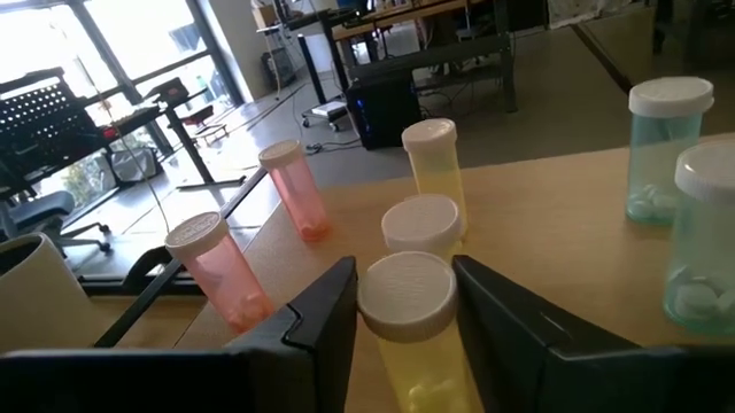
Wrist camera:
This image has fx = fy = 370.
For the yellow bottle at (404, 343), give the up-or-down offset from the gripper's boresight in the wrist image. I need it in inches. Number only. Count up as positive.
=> -0.4
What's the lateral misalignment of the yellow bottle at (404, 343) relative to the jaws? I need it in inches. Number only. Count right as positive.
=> -0.1
